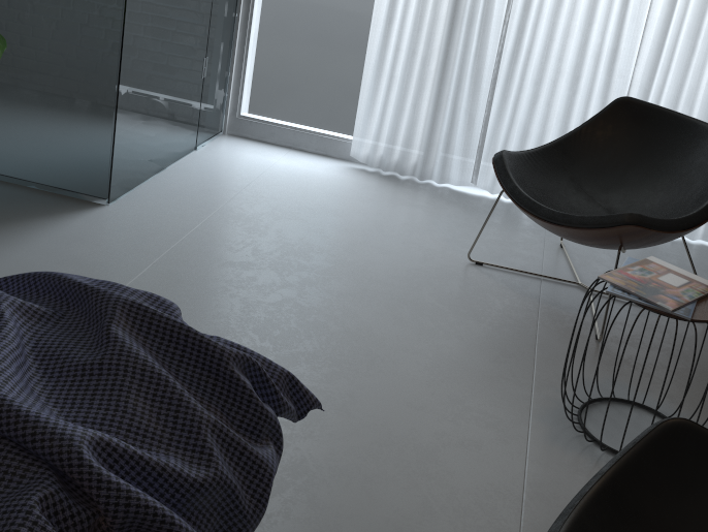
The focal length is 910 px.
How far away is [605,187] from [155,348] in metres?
2.47

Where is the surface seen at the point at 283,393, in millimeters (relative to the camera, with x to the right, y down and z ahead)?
(-121, 218, 1628)

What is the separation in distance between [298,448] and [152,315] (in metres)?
0.93

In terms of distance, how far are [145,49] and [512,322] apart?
1707 millimetres

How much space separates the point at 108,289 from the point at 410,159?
2922mm

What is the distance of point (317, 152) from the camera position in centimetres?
453

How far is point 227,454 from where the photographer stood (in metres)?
1.38

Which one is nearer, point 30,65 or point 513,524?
point 513,524

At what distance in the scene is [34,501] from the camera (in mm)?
1107

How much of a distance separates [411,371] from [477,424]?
289 millimetres

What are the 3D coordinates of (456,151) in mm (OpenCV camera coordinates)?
(488, -544, 4293)

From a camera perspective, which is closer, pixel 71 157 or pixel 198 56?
pixel 71 157

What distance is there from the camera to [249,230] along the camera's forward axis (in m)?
3.49

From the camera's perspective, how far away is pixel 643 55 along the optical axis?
394 cm

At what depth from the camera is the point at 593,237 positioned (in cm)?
300

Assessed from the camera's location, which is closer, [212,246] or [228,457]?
[228,457]

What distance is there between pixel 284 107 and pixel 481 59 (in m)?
1.04

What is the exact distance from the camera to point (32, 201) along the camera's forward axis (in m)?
3.43

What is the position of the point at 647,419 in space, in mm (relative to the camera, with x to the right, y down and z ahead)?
(852, 445, 2649)

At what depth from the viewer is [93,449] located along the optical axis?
1.19m

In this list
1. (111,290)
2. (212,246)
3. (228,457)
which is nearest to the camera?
(228,457)

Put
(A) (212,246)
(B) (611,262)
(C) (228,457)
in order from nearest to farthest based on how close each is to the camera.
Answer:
(C) (228,457) < (A) (212,246) < (B) (611,262)

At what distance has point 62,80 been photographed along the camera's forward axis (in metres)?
3.36
